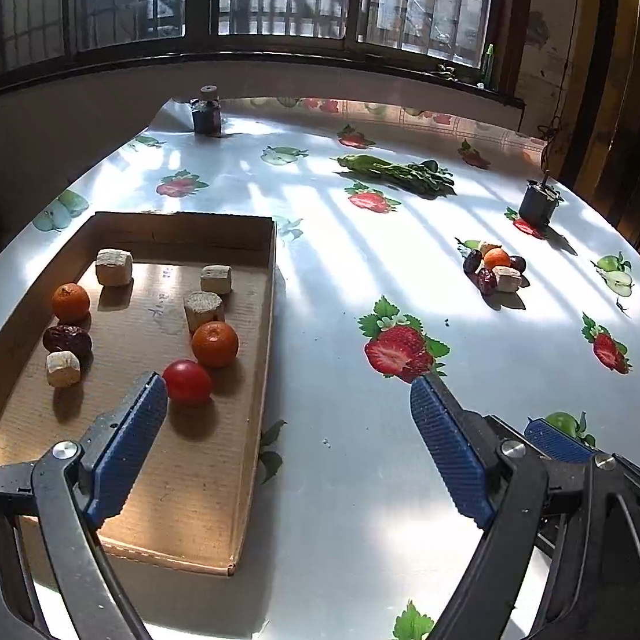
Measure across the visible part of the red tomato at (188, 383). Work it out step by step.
True size ≈ 3.0 cm
Endpoints: (180, 359), (196, 404)
Size in the image = √((196 − 180)² + (404 − 359)²) = 48 px
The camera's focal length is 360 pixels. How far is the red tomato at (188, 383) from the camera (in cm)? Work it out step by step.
Depth = focal length × true size / size in the image = 360 × 3.0 / 48 = 22.5 cm
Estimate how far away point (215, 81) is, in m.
1.194
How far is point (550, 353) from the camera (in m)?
0.274
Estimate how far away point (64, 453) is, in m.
0.068
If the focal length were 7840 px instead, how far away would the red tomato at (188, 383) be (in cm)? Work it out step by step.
Depth = focal length × true size / size in the image = 7840 × 3.0 / 48 = 490.0 cm
